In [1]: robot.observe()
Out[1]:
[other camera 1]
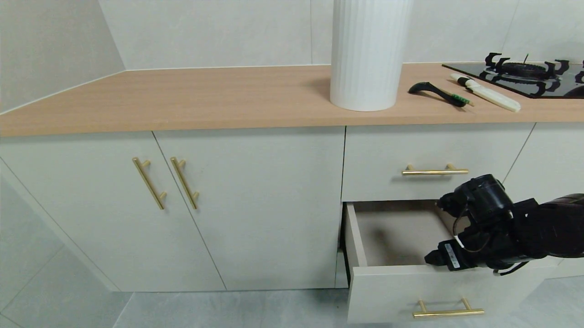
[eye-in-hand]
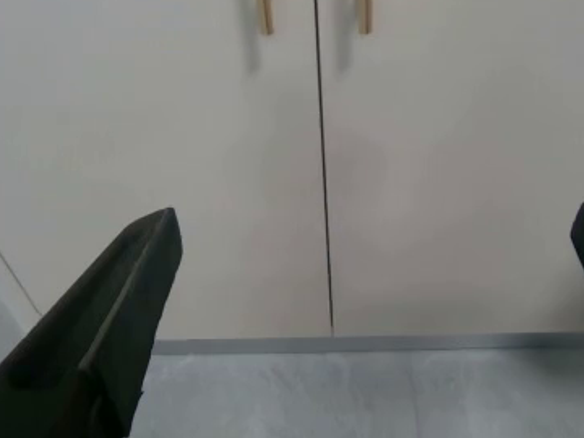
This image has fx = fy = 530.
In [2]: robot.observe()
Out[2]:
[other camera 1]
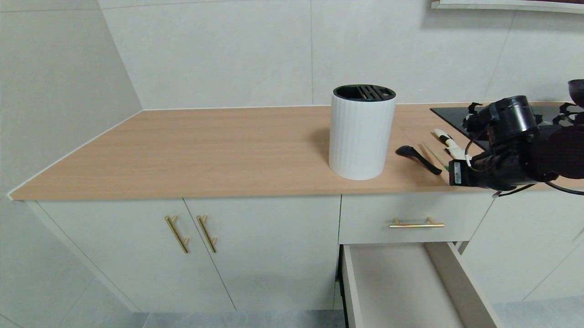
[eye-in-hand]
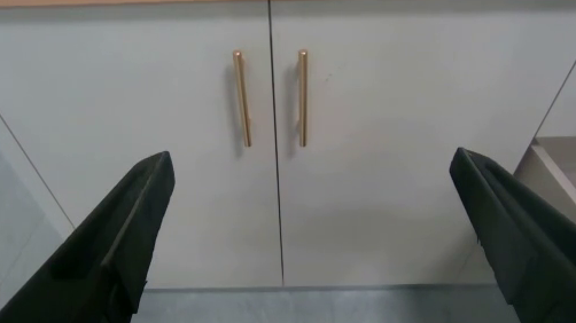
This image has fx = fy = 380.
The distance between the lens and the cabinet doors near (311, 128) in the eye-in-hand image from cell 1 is 53.1 cm.
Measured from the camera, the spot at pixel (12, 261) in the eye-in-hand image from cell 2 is 59.4 cm away.
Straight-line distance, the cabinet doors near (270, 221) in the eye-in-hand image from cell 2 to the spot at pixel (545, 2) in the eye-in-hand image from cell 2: 52.4 cm.
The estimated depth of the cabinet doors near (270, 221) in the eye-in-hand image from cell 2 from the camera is 71.0 cm.
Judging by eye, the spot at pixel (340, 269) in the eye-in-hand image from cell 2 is 84.0 cm from the camera.
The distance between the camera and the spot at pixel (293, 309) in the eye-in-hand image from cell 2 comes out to 94.8 cm.
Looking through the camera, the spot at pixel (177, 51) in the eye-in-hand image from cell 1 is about 48.3 cm away.
